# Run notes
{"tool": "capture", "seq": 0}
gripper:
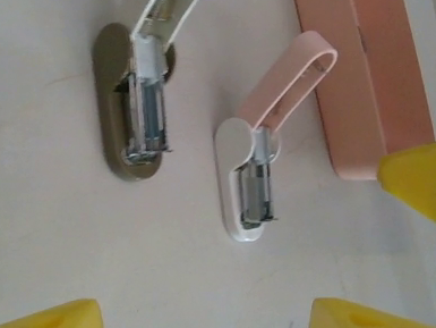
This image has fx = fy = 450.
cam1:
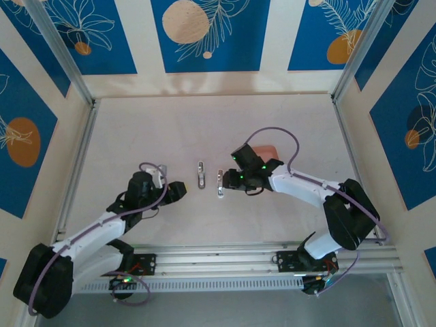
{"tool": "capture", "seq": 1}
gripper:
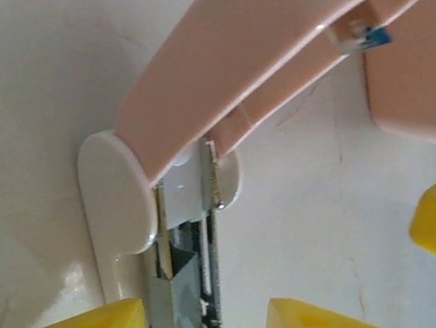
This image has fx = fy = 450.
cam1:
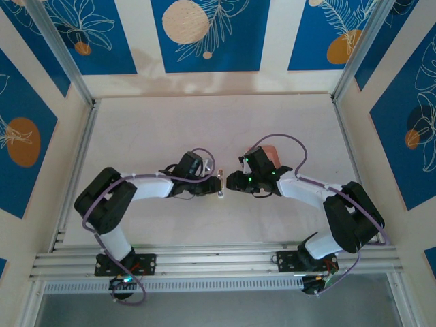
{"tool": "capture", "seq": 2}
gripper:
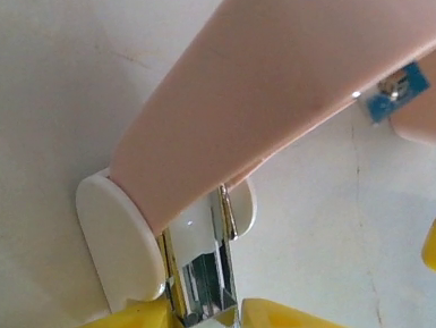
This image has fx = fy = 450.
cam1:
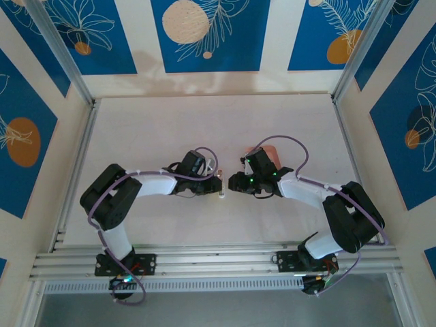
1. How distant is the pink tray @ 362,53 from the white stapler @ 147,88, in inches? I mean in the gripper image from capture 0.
Around 7.2 inches.
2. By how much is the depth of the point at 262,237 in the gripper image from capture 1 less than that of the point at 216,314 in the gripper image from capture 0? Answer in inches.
3.0 inches.
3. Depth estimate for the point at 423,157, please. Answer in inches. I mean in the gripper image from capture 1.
Around 9.4 inches.
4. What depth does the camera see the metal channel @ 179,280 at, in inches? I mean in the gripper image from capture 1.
Around 3.9 inches.
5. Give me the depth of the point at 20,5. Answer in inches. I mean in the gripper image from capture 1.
Around 3.3 inches.
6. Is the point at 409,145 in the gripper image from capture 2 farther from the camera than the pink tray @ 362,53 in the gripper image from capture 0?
No.
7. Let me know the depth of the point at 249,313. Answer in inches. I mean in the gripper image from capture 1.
Around 5.9 inches.
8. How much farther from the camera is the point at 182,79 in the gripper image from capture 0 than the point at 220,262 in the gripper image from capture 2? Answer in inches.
5.7 inches.
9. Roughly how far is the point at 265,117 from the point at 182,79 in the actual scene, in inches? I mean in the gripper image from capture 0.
Around 1.9 inches.
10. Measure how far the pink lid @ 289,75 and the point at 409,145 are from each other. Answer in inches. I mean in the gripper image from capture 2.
Around 6.7 inches.
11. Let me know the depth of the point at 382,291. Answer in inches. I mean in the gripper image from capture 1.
Around 8.8 inches.
